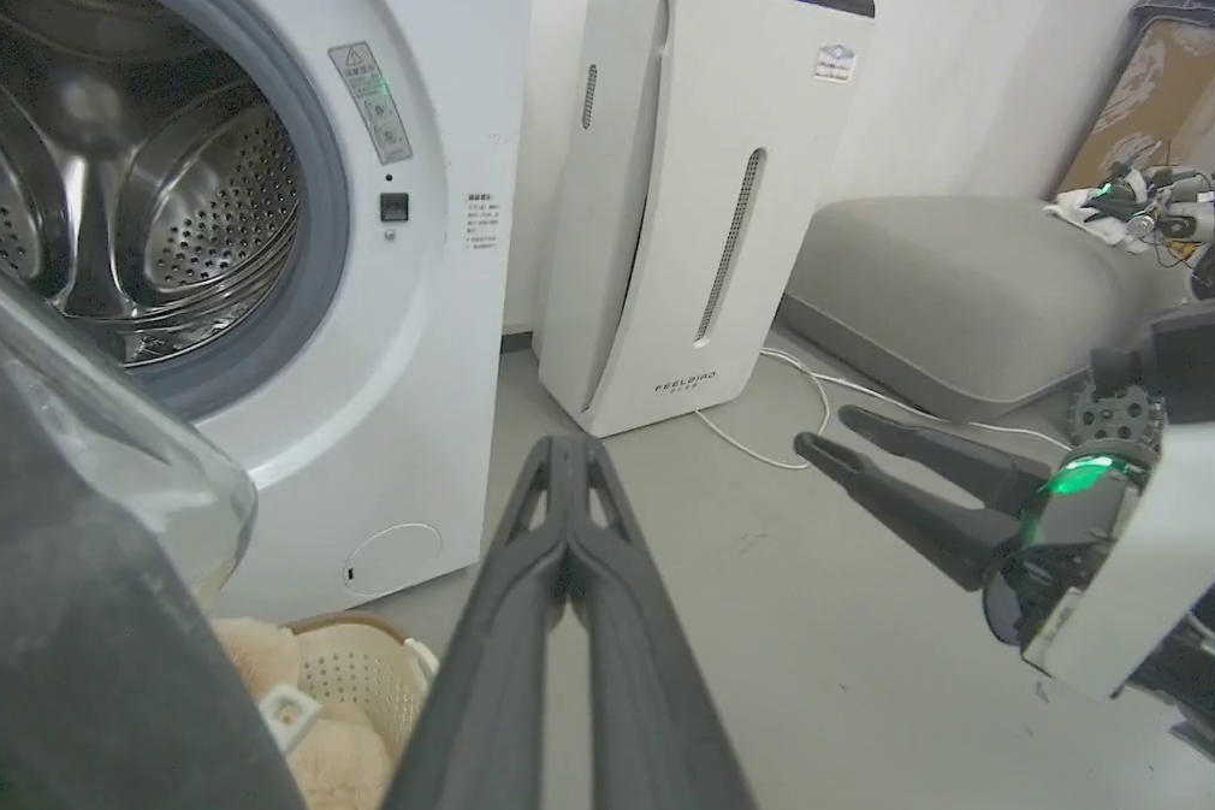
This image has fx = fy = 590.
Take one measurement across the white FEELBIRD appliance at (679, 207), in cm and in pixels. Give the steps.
Actual size ≈ 39.5 cm
Edge pixels: (561, 187), (805, 230)
Size in pixels = √((805 - 561)² + (230 - 187)²) = 248 px
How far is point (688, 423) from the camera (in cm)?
112.9
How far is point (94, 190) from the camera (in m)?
0.635
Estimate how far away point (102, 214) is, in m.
0.652
